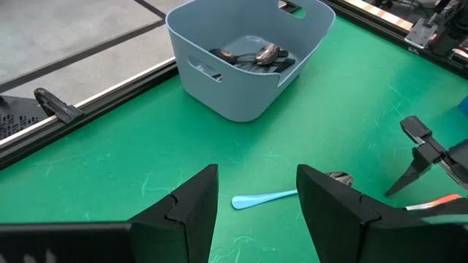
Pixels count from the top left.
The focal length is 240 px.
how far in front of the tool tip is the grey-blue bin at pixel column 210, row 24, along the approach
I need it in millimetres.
Along the gripper's pointing direction, the grey-blue bin at pixel column 210, row 24 lies ahead of the fingertips by 362 mm.

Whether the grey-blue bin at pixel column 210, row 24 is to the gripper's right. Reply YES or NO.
NO

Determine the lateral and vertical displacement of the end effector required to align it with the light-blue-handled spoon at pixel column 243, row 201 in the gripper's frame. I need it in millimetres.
The sideways and vertical offset from the gripper's axis to the light-blue-handled spoon at pixel column 243, row 201 is 2 mm to the left and 128 mm down.

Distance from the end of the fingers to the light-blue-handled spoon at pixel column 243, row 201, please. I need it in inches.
The light-blue-handled spoon at pixel column 243, row 201 lies roughly 7.9 in from the fingertips.

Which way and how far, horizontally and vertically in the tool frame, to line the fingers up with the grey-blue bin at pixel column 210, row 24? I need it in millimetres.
The alignment correction needed for the grey-blue bin at pixel column 210, row 24 in the gripper's frame is 58 mm to the left and 95 mm up.

